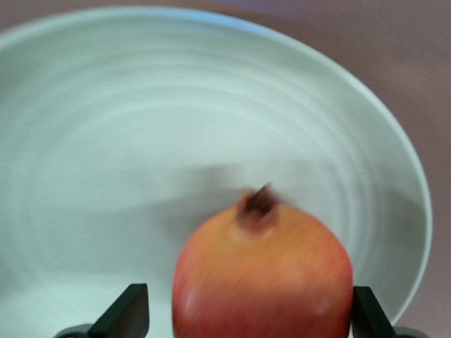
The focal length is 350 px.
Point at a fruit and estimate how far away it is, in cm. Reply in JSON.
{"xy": [262, 286], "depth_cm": 12.7}
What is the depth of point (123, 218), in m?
0.164
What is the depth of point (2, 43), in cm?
10.2
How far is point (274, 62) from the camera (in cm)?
12.4
